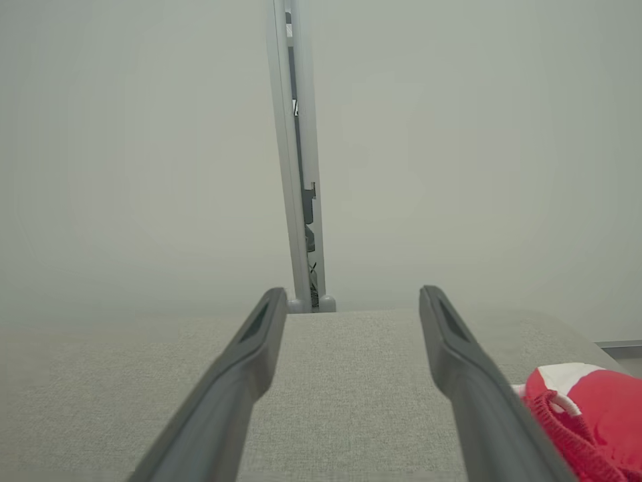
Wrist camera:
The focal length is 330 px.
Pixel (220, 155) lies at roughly 667 mm from the camera.
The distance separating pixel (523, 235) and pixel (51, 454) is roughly 804 mm.
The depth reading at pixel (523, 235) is 685 mm.
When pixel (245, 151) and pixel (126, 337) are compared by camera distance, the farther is pixel (245, 151).
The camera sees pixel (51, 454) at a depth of 257 mm.
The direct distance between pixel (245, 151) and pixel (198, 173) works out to 104 mm.
